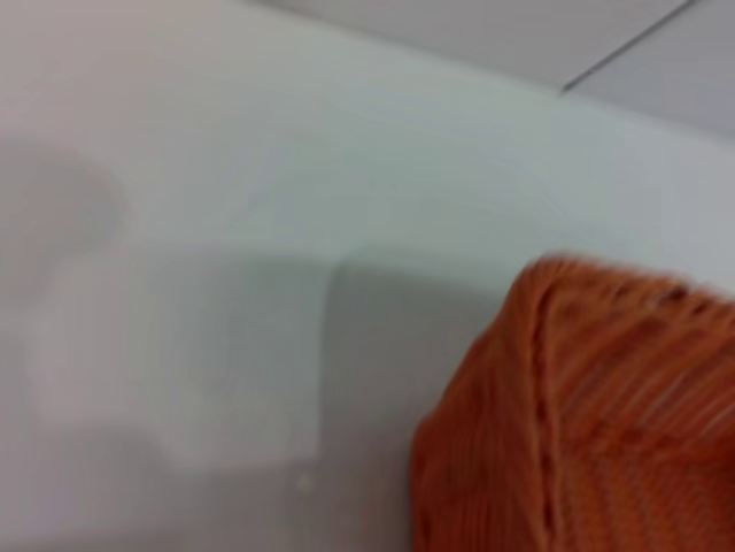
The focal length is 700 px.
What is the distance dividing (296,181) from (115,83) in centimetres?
8.2

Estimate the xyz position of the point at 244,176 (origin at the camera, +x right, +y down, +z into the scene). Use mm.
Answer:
(-49, -43, 294)

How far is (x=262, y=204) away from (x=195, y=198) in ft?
0.094

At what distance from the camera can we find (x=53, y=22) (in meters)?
0.273

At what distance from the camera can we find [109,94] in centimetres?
27.4

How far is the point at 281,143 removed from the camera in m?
0.309

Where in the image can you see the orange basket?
[597, 415]

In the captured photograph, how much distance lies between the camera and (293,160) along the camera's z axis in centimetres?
30.9

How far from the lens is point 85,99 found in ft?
0.885

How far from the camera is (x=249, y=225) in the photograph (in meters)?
0.288

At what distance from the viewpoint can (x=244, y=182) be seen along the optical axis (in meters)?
0.293

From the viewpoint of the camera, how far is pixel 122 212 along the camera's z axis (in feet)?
0.862

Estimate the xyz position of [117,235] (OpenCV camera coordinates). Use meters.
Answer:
(-0.090, -0.016, 0.260)
